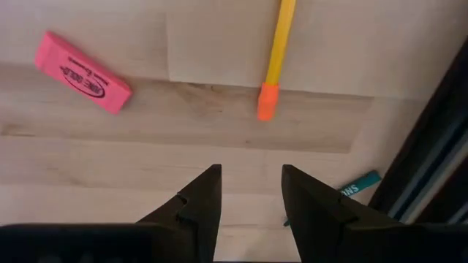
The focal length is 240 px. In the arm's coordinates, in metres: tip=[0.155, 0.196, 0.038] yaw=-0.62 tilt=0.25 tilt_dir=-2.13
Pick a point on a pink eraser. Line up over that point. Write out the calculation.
Pink eraser: pixel (62, 62)
Going straight down, the gripper lands at: (247, 117)
Offset right in the picture ≈ -0.100 m
Offset up in the picture ≈ 0.037 m
Picture right, in the arm's axes = (cos(yaw), sin(yaw)) = (cos(-0.62), sin(-0.62)) = (0.814, -0.581)
Picture up, in the arm's axes = (-sin(yaw), cos(yaw)) = (0.581, 0.814)
Move = offset right * picture right + offset up * picture up = -0.100 * (0.814, -0.581) + 0.037 * (0.581, 0.814) = (-0.060, 0.088) m
Target = tip + move = (0.155, 0.196) + (-0.060, 0.088) = (0.095, 0.284) m
Length of the move = sqrt((-0.060)^2 + 0.088^2) = 0.107 m
Lined up already (within 0.02 m)? 0.107 >= 0.02, so no
